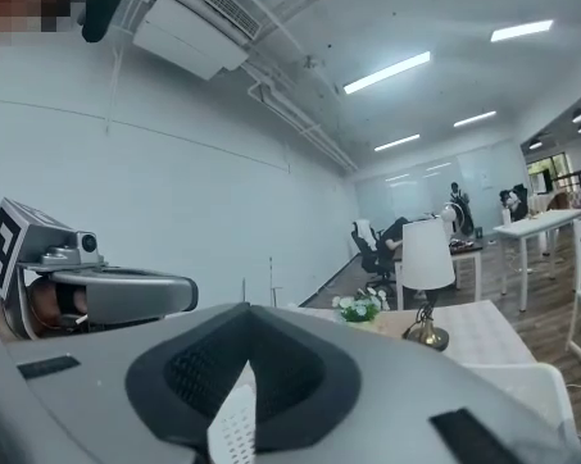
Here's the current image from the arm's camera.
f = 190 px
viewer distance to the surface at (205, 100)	65 in
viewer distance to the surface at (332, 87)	88 in
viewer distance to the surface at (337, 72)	102 in
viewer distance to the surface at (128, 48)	33 in
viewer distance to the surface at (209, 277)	61 in
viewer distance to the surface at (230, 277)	69 in
